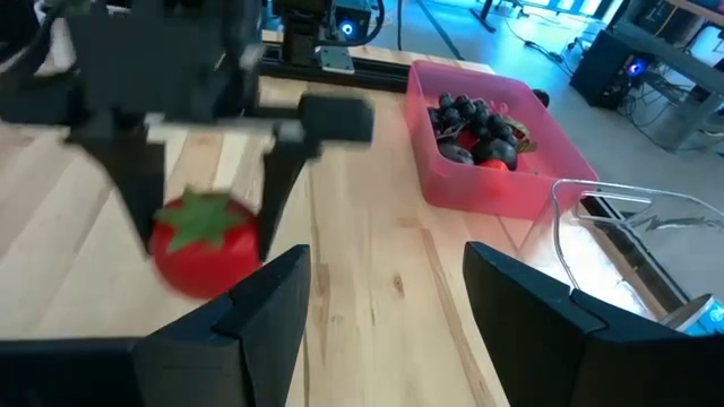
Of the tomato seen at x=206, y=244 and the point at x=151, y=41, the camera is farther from the tomato seen at x=206, y=244.
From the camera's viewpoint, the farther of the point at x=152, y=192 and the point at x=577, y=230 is the point at x=577, y=230.
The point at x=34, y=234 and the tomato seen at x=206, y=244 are 7.9 inches apart.
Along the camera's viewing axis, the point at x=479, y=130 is 17.4 inches out.
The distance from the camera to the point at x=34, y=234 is 11.5 inches.
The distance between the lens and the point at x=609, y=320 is 2.4 inches.
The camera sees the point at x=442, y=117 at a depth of 17.9 inches.
